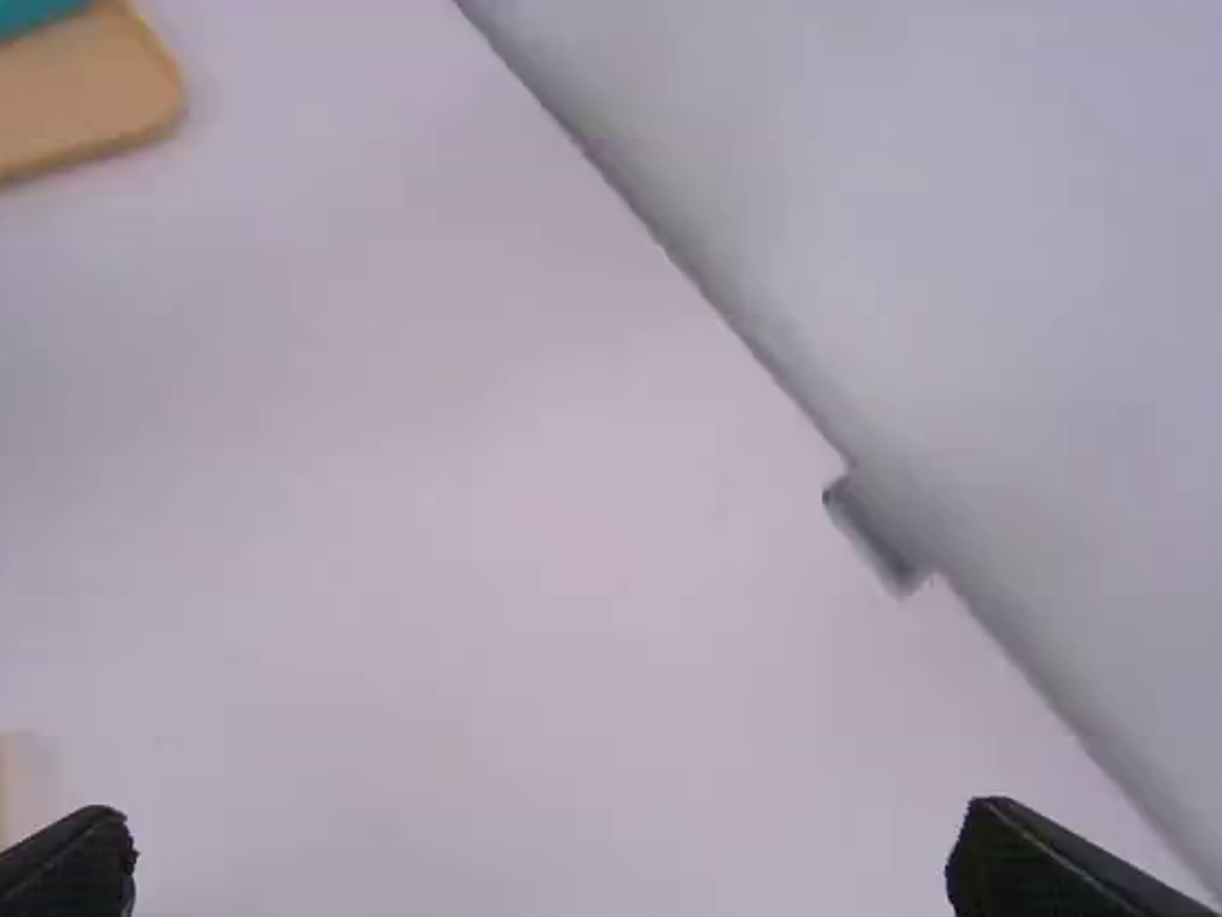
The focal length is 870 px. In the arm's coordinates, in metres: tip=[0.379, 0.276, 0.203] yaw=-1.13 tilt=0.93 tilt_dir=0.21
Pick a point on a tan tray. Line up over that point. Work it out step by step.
Tan tray: pixel (58, 128)
Spot straight below the gripper: (352, 914)
Gap right in the image ≈ -0.162 m
Gap up in the image ≈ 0.325 m
Image right, in the arm's axes = (cos(yaw), sin(yaw)) = (cos(-1.13), sin(-1.13)) = (0.427, -0.904)
Image up, in the arm's axes = (-sin(yaw), cos(yaw)) = (0.904, 0.427)
Move = gap right · image right + gap up · image up = -0.162 · (0.427, -0.904) + 0.325 · (0.904, 0.427) = (0.225, 0.285) m
Target = tip + move = (0.379, 0.276) + (0.225, 0.285) = (0.604, 0.561) m
Distance to move = √(0.225² + 0.285²) = 0.363 m
Already lined up (within 0.02 m)? 0.363 ≥ 0.02, so no
